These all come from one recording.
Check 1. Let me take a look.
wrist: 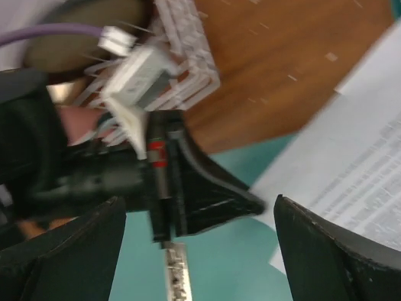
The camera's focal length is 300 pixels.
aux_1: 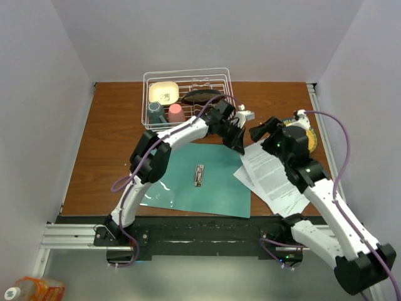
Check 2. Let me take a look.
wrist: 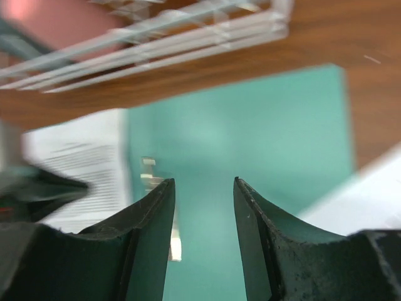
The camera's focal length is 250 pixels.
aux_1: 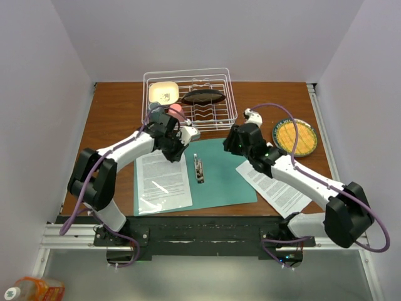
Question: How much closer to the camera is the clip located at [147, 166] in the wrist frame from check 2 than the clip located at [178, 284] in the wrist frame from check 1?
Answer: 63 mm

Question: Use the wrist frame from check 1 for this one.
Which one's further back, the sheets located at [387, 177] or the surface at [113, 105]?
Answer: the sheets located at [387, 177]

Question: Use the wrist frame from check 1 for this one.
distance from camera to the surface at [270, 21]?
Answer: 358 mm

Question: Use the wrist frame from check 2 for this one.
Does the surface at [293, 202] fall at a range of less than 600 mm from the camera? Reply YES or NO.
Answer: YES

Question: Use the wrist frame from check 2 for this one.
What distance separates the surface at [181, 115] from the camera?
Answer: 319 mm

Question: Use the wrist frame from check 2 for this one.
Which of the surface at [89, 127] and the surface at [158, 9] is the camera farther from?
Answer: the surface at [89, 127]

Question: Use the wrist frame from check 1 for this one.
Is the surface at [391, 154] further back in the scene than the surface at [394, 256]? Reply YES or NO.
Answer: YES

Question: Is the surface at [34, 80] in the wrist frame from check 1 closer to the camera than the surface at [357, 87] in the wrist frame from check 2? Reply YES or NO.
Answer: YES

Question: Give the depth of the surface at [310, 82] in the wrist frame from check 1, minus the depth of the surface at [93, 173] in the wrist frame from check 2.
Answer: -49 mm

